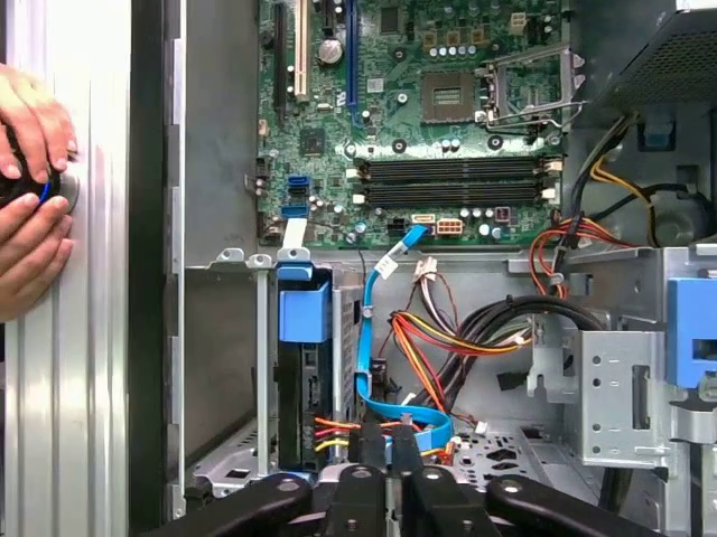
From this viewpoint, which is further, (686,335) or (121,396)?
(121,396)

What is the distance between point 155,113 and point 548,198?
26.5 centimetres

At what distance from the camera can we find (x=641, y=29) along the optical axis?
0.23 meters

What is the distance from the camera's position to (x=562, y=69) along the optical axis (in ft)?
1.03

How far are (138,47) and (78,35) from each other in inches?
11.22

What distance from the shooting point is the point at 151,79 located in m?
0.22

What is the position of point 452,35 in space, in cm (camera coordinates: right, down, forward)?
(7.3, -18.8, 34.5)

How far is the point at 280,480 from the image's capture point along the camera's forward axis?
0.11 meters

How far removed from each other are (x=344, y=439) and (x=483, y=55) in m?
0.30

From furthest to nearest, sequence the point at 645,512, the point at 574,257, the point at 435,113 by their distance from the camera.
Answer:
the point at 435,113 → the point at 574,257 → the point at 645,512

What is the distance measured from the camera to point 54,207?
401 millimetres

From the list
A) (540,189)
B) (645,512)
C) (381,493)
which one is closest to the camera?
(381,493)

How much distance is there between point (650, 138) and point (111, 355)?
502 mm

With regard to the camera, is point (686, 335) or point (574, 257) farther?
point (574, 257)

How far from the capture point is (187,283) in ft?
0.89

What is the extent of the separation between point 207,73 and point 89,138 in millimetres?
199

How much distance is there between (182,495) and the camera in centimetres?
22.2

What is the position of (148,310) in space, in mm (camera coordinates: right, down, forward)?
(-105, 18, 220)

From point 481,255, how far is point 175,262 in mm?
233

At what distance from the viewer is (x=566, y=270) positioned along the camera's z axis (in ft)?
1.03

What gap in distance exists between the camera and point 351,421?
0.865 ft

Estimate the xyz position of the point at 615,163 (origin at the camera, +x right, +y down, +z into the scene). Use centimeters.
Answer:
(20.0, -8.6, 34.1)

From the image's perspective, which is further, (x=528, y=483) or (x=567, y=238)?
(x=567, y=238)
